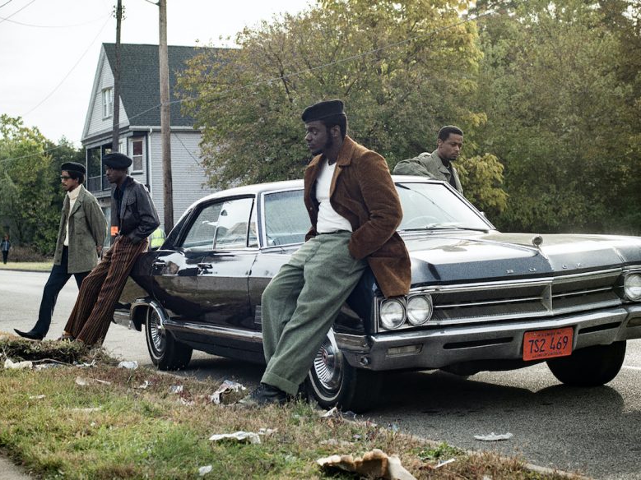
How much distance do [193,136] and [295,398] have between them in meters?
43.0

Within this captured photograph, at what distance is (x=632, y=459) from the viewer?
4569 millimetres

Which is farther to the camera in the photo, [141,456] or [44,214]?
[44,214]

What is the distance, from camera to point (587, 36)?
127 ft

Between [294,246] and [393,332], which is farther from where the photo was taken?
[294,246]

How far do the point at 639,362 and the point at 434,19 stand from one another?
2530 centimetres

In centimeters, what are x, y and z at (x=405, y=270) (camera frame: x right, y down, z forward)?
(48, 17, 539)

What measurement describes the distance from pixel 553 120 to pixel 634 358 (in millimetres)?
32722

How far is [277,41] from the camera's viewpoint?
3080 cm

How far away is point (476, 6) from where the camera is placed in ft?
189

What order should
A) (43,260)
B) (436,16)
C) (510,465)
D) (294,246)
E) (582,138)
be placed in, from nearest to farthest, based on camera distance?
(510,465)
(294,246)
(436,16)
(582,138)
(43,260)

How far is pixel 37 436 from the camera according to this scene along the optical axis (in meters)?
4.83

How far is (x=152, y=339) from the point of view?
8296 mm

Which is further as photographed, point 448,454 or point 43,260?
point 43,260

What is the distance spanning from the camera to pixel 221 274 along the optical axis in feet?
23.0

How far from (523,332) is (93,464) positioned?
2607mm

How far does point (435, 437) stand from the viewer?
5214 mm

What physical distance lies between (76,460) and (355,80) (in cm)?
2725

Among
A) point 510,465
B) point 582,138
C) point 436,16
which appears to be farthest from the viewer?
point 582,138

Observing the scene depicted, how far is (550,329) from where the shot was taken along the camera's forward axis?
5.60 meters

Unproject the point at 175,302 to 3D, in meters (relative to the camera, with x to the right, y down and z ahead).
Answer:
(-1.19, 0.52, 7.78)

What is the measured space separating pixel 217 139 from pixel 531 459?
28.6 m

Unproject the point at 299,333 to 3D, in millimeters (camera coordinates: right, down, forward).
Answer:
(-123, 536, 5484)
